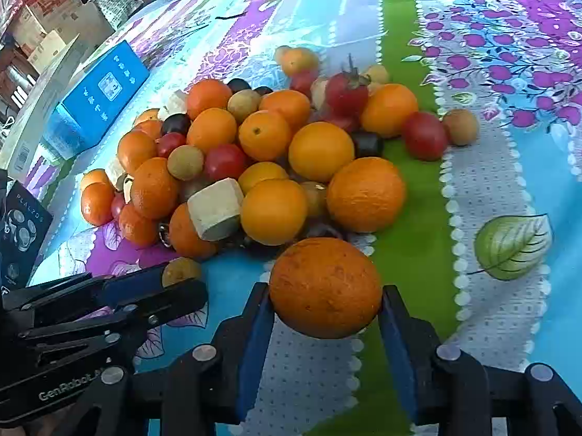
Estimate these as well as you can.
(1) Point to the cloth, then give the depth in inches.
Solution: column 535, row 334, 4.2in
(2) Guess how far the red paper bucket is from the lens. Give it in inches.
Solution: Not in view
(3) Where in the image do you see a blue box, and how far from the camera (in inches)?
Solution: column 100, row 94, 13.7in
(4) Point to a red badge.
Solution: Not in this picture
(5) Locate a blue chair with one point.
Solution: Not visible
